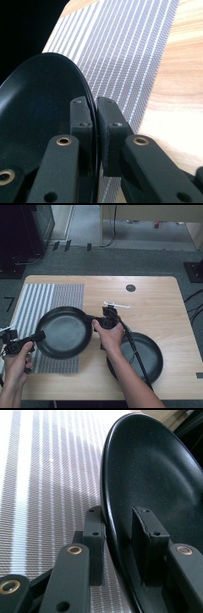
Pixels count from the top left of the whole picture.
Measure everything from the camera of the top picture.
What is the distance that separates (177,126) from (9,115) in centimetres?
17.5

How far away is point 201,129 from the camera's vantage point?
6.44 inches

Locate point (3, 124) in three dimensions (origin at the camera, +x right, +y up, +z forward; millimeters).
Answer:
(-114, -27, 200)

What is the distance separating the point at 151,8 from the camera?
0.866 feet

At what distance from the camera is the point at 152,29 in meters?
0.246

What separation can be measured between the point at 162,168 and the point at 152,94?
15.3 centimetres

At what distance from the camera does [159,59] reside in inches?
8.63

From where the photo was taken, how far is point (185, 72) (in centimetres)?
19.4

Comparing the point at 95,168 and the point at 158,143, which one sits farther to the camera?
the point at 158,143

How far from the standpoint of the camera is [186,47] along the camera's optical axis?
20.6 centimetres

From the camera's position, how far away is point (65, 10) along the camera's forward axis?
45.6cm

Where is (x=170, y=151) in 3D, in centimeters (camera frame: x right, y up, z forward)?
(5.9, -4.3, 17.0)

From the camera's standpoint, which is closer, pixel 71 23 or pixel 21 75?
pixel 21 75

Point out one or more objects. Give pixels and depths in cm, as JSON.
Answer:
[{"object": "plate", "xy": [33, 110], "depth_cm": 18.4}, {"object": "mat", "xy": [126, 51], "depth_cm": 25.8}]

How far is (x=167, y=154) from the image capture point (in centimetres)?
17.0

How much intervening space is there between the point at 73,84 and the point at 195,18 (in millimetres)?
161

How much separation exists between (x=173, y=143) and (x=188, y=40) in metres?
0.111

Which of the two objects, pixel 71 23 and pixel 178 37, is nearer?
pixel 178 37
